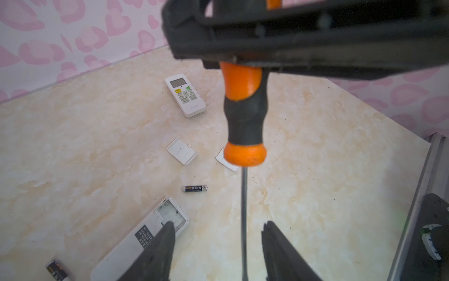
<question>If this photo were flipped top-to-bottom, would the remote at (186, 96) be to the right or left of the black battery at (53, 266)?</question>
<answer>Right.</answer>
<question>Is it correct to say that the black battery at (53, 266) sits farther from the camera than the remote?</question>
<answer>No.</answer>
<question>Would the black battery at (53, 266) need a longer hook than the remote to pull it in to the camera?</question>
<answer>No.</answer>
<question>When the black battery at (53, 266) is spotted after the remote during a straight side-to-side glance across the photo, toward which side, right or left, is the glance moving?</question>
<answer>Left.</answer>
<question>If y counts upward from the bottom of the image, does min(y of the remote, y of the black battery at (53, 266)) equal the y of the remote?</question>
<answer>No.</answer>
